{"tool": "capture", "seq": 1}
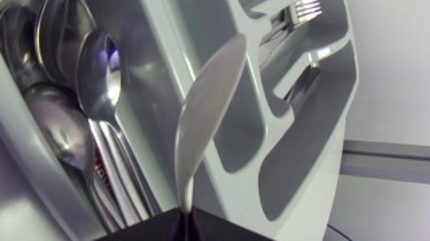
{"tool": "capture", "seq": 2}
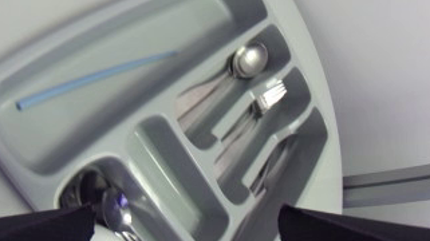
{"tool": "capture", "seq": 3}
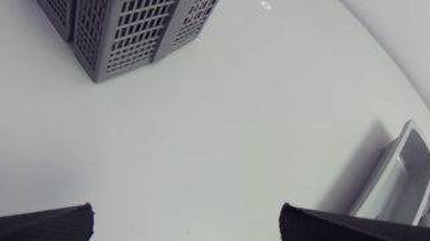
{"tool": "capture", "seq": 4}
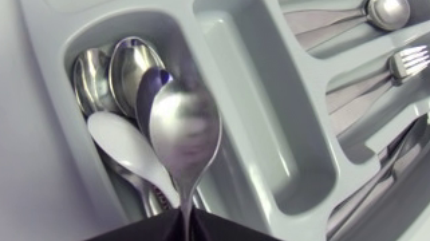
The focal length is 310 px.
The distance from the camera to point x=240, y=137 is 0.141 meters.
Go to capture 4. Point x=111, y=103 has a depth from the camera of 0.141 meters.
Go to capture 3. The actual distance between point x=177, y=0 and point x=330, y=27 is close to 0.384 meters.
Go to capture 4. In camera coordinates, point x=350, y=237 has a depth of 0.194 meters.
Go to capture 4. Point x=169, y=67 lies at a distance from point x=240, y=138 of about 0.052 meters.
